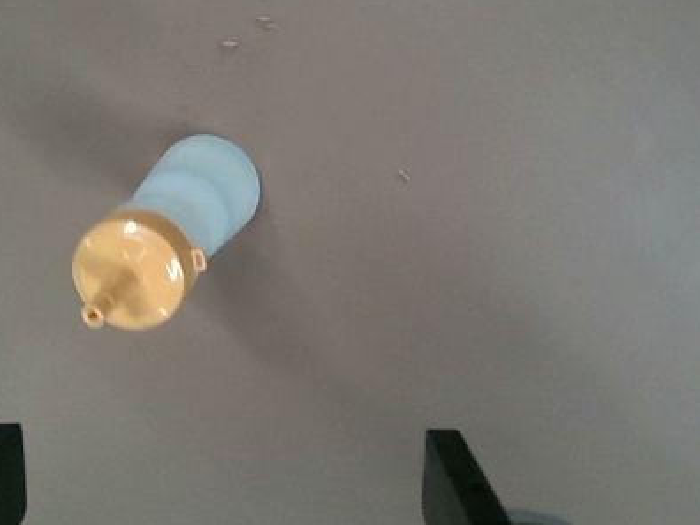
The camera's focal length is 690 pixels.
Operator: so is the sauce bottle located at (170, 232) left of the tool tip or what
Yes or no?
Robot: Yes
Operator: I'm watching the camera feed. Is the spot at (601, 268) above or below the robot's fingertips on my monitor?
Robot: In the frame, the spot at (601, 268) is above the robot's fingertips.
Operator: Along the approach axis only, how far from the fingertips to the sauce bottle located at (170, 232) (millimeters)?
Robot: The sauce bottle located at (170, 232): 143 millimetres.
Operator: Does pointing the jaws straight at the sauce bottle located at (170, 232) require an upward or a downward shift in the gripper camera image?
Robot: Camera frame says up.
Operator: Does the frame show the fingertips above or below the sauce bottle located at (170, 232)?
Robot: The fingertips appear below the sauce bottle located at (170, 232) in the frame.
